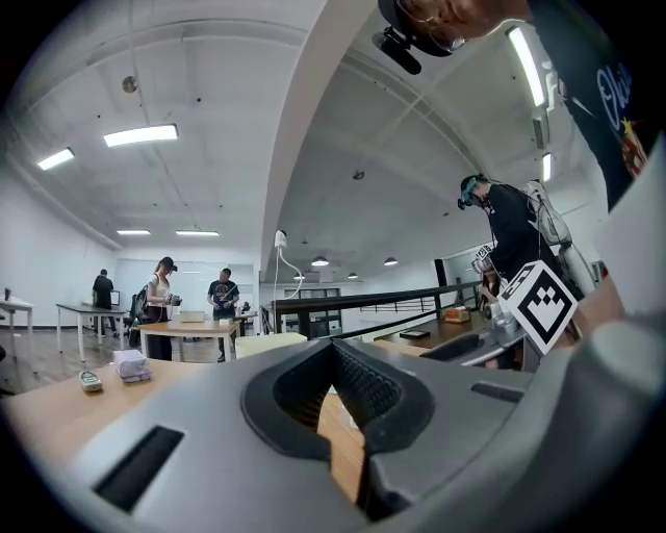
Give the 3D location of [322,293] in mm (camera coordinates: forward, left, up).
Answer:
(7100, 381, -1359)

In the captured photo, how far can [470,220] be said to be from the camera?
445.3 cm

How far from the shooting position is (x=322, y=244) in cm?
605.9

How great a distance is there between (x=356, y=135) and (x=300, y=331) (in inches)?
114.68

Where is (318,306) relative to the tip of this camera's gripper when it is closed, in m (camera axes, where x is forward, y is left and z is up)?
(0.759, 0.073, -0.192)

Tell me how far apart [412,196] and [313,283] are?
5274 millimetres

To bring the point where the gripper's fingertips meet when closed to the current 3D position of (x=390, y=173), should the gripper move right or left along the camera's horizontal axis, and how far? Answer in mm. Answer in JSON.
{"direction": "right", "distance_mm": 1290}

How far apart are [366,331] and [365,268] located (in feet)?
20.359

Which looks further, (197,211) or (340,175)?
(197,211)

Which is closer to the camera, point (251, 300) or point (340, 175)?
point (340, 175)

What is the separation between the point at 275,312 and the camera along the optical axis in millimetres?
754

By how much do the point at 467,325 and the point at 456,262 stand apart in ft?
22.368

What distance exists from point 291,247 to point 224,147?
4.282m

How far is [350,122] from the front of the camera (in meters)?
1.929

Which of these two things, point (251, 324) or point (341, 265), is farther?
point (341, 265)

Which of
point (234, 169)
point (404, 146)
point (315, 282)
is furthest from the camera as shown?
point (315, 282)

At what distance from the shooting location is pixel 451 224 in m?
4.892

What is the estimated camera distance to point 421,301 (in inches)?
221.31

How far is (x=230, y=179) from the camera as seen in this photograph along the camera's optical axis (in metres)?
2.904

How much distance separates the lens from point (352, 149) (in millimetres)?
2434

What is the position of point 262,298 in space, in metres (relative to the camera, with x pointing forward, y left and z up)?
(6.497, 2.970, -1.532)

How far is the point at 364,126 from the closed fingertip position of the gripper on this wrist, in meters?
2.979

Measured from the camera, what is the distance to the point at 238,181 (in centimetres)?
301.6

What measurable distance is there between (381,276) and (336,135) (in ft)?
19.710

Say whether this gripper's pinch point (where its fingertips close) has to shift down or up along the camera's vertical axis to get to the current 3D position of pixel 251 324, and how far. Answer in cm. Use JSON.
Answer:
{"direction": "down", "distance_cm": 195.1}

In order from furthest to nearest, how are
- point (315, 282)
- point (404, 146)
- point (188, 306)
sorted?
point (315, 282) > point (188, 306) > point (404, 146)

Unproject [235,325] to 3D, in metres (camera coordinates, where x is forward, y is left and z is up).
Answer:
(1.606, 1.108, -0.726)
